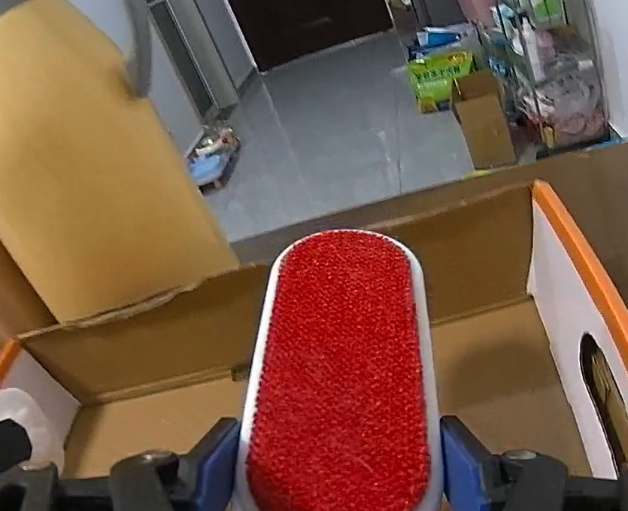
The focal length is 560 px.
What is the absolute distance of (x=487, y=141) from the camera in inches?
74.02

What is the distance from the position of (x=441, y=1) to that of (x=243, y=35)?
2.267 meters

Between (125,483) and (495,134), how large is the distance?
195.2 centimetres

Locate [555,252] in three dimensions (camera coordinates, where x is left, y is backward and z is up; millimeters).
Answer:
(-104, -226, 2)

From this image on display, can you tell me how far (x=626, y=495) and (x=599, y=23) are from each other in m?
1.803

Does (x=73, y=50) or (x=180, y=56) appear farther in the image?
(x=180, y=56)

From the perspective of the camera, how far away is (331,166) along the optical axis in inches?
100.51

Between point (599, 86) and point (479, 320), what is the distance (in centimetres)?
174.8

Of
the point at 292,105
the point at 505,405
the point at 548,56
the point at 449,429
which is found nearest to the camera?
the point at 449,429

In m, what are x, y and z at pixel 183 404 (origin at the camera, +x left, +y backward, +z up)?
(0.079, -0.320, -0.088)

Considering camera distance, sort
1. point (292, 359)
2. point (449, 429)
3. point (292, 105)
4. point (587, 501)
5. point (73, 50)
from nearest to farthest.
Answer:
point (587, 501)
point (449, 429)
point (292, 359)
point (73, 50)
point (292, 105)

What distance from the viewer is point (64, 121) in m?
0.298

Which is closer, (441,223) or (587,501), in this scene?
(587,501)

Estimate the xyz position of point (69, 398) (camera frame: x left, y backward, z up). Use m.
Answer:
(0.168, -0.347, -0.094)

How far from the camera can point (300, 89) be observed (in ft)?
12.410

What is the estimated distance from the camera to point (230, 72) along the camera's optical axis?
12.991ft

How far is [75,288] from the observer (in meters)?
0.345

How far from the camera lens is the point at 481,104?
1.822 metres

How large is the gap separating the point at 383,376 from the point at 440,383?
136mm

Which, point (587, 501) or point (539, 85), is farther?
point (539, 85)

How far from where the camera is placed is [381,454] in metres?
0.119

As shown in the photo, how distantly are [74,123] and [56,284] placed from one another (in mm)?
110

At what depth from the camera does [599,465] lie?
0.178 meters
